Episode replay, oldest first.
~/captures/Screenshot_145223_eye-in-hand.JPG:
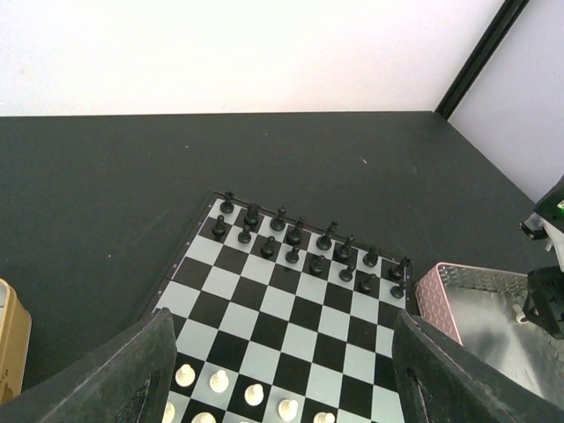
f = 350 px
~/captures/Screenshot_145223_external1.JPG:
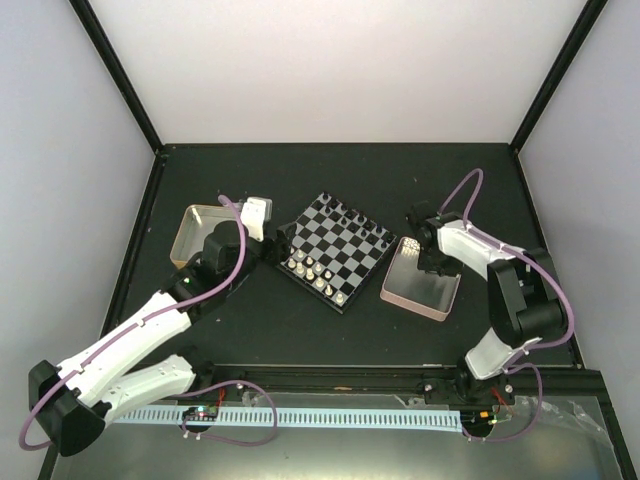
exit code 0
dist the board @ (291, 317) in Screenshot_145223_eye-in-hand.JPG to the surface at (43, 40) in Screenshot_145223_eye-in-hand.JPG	0.46 metres.
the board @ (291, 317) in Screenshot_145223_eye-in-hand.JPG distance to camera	0.35 metres.
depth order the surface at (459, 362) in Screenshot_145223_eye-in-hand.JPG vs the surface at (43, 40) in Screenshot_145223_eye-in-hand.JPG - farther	The surface at (43, 40) in Screenshot_145223_eye-in-hand.JPG.
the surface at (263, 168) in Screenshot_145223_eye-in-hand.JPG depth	0.52 metres.
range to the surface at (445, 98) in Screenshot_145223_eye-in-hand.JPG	0.82 metres.
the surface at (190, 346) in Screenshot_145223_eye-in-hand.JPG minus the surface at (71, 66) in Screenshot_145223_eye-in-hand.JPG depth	-0.16 metres.
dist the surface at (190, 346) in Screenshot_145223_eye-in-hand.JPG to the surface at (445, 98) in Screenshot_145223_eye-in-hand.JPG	0.80 metres.
